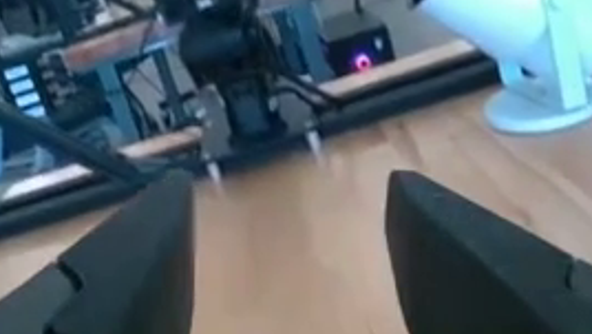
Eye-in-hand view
<question>Compared with point <502, 7>, is point <345, 158> closer to the camera?</question>
<answer>Nope.</answer>
<question>Say the depth of point <241, 94>. Report lengths in cm. Reply in plain English.</question>
<answer>From the viewpoint of this photo, point <241, 94> is 73.3 centimeters away.</answer>
<question>What's the distance from my viewpoint to point <493, 171>, in cm? Reply in plain English.</question>
<answer>From where the picture was taken, point <493, 171> is about 58.0 centimeters away.</answer>
<question>Give the depth of point <266, 301> relative to the camera. Report lengths in cm. Reply in plain English.</question>
<answer>Point <266, 301> is at a depth of 50.6 centimeters.</answer>
<question>In this image, is point <363, 91> over 33 centimeters away from the camera?</question>
<answer>Yep.</answer>
<question>How far away from the viewer does point <9, 220> sit, in cm? Reply in plain English.</question>
<answer>Looking through the camera, point <9, 220> is about 77.0 centimeters away.</answer>
<question>Estimate how far point <493, 171> lies from point <241, 94> in the physical scene. Report lengths in cm. Reply in plain English.</question>
<answer>The 3D distance between point <241, 94> and point <493, 171> comes to 27.1 centimeters.</answer>
